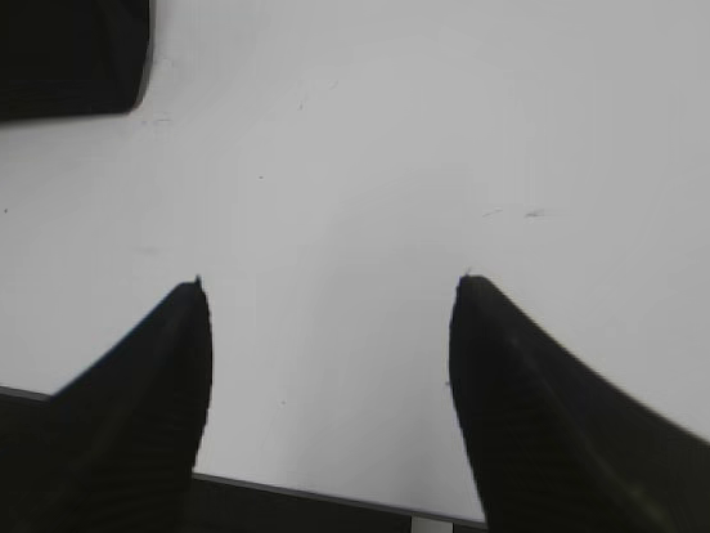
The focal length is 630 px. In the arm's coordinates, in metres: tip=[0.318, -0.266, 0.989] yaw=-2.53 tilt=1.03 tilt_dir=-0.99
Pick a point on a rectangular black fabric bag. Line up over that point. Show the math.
Rectangular black fabric bag: pixel (48, 40)
Going straight down, the gripper lands at: (307, 515)
Gap right in the picture: about -0.151 m
Gap up in the picture: about 0.235 m
Picture right, in the arm's axes = (cos(yaw), sin(yaw)) = (cos(-2.53), sin(-2.53)) = (-0.819, -0.574)
Picture up, in the arm's axes = (-sin(yaw), cos(yaw)) = (0.574, -0.819)
Move = gap right * picture right + gap up * picture up = -0.151 * (-0.819, -0.574) + 0.235 * (0.574, -0.819) = (0.259, -0.106) m
New position = tip + move = (0.318, -0.266) + (0.259, -0.106) = (0.577, -0.372) m
Distance to move = sqrt(0.259^2 + (-0.106)^2) = 0.280 m
Lined up before moving (within 0.02 m)? 0.280 >= 0.02, so no
